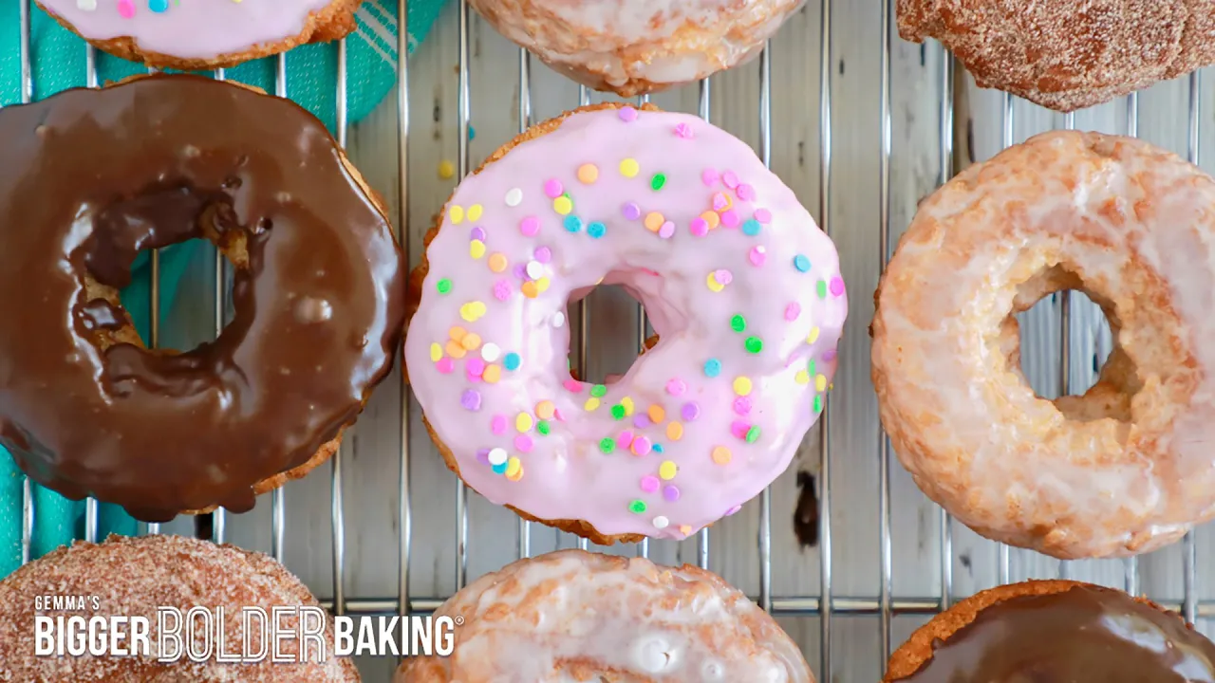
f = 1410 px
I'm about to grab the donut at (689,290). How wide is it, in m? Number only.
0.083

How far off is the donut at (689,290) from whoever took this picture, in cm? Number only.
27.2

